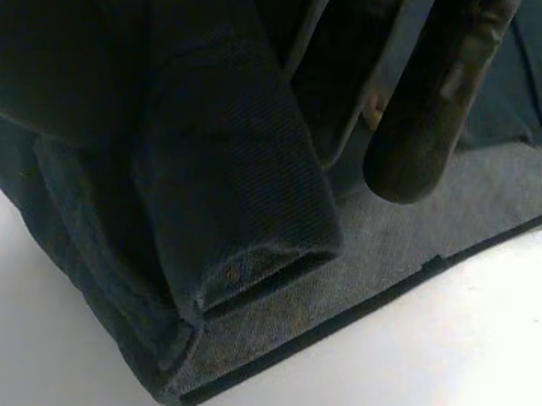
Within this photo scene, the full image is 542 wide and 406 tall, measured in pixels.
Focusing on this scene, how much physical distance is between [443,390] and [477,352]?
2.0 centimetres

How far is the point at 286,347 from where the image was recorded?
0.165m

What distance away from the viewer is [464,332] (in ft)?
0.631

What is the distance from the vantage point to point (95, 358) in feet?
0.479

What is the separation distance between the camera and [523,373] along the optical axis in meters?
0.194

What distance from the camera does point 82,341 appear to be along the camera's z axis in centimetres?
14.6

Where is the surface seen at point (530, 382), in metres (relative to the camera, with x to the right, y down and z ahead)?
(0.081, 0.056, 0.194)

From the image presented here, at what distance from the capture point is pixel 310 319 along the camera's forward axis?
17.1 centimetres

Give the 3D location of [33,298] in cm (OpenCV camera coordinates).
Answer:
(-6.0, 2.4, 14.6)

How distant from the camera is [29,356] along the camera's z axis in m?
0.141

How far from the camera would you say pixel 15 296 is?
145 millimetres

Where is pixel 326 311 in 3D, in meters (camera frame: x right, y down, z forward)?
(0.016, 0.031, 0.175)

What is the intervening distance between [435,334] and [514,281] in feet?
0.137

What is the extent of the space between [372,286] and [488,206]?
2.51 inches

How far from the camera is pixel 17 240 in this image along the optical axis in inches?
5.91
